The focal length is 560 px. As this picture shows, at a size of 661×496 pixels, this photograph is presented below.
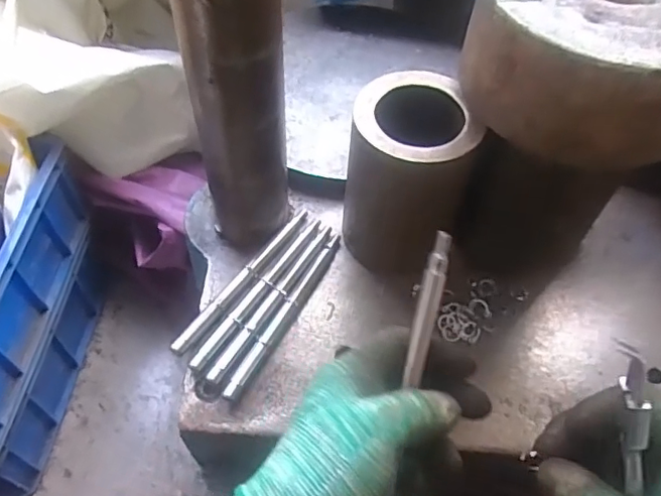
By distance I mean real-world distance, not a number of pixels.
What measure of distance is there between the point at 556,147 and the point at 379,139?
106 millimetres

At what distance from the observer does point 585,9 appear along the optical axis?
30.7 centimetres

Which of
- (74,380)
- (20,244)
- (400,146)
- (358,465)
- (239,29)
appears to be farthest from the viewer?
(74,380)

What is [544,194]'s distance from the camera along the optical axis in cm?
40.3

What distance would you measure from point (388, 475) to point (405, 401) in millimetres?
37

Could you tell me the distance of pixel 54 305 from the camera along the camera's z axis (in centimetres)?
76.2

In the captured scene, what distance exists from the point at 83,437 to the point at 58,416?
0.05 meters

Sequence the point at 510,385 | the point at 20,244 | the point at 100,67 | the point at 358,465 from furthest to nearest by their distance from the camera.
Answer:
the point at 100,67 > the point at 20,244 > the point at 510,385 > the point at 358,465

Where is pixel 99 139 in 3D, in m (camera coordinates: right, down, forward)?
(-0.336, -0.157, 0.796)

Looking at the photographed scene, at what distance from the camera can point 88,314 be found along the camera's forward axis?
895 mm

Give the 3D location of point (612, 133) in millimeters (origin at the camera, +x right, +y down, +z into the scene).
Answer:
(152, -62, 312)

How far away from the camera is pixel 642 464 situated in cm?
28.3

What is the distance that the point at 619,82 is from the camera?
0.28 meters

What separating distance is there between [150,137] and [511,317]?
2.010ft

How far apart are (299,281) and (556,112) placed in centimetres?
22.2

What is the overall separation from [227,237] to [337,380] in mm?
203

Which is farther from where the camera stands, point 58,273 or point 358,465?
point 58,273

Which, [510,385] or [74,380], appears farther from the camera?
[74,380]

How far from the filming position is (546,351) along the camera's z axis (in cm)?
42.7

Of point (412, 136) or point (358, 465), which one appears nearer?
point (358, 465)

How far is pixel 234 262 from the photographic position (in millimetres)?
471

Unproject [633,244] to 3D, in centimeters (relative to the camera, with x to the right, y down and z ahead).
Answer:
(25.8, -0.3, 49.5)

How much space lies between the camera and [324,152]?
1.666 ft
